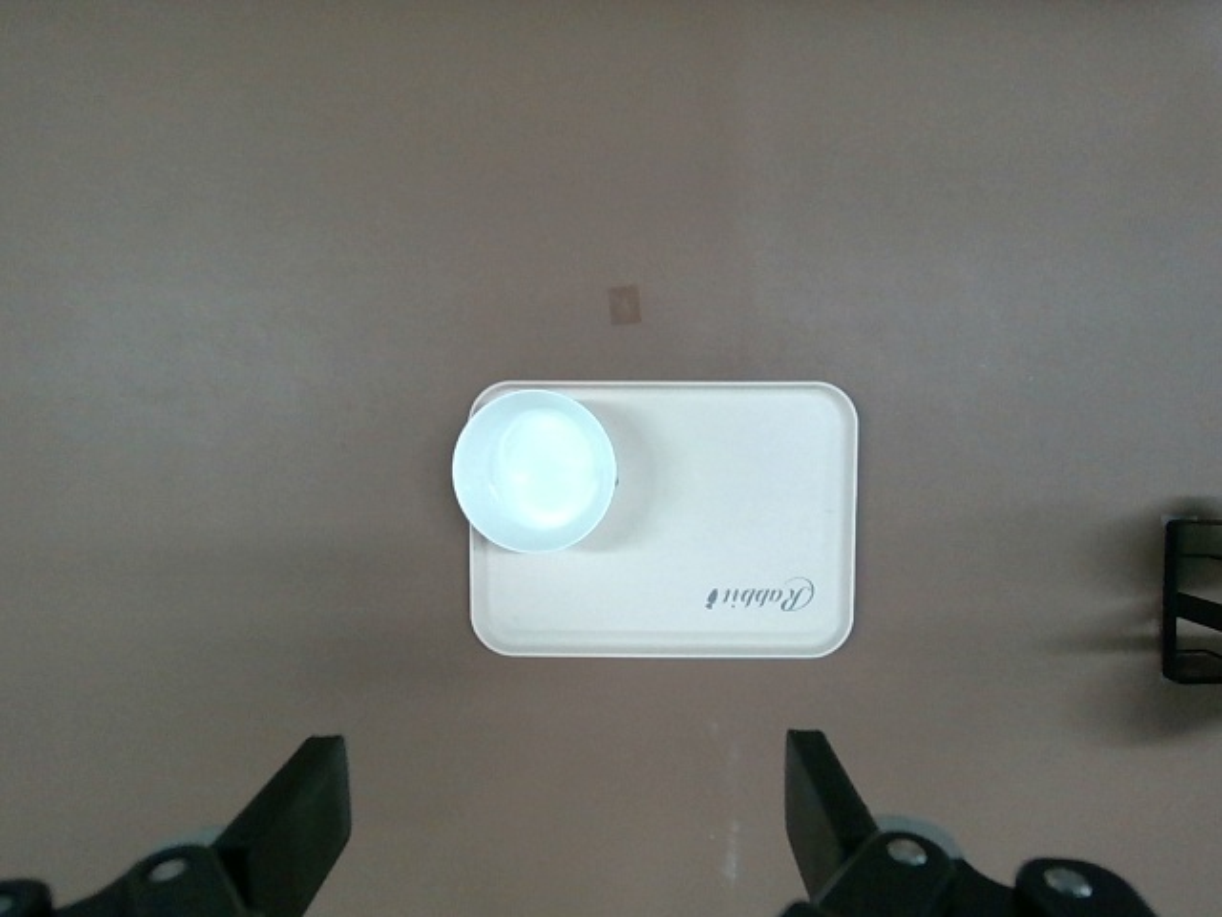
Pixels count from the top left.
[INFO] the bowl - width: 119 millimeters
